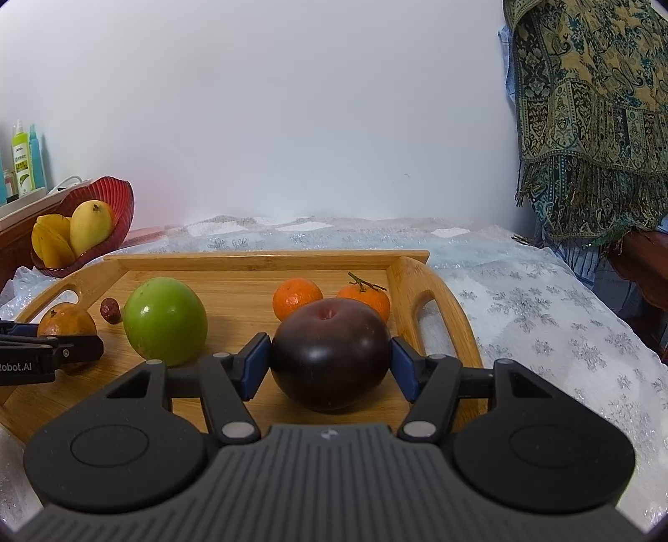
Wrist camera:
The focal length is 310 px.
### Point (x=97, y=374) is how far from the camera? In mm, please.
Around 170 mm.

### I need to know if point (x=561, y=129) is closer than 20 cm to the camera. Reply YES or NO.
NO.

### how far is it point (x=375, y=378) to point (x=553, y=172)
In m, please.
roughly 0.459 m

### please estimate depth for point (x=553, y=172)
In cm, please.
That's 37.8 cm.

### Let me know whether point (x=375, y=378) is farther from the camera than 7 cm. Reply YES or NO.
YES.

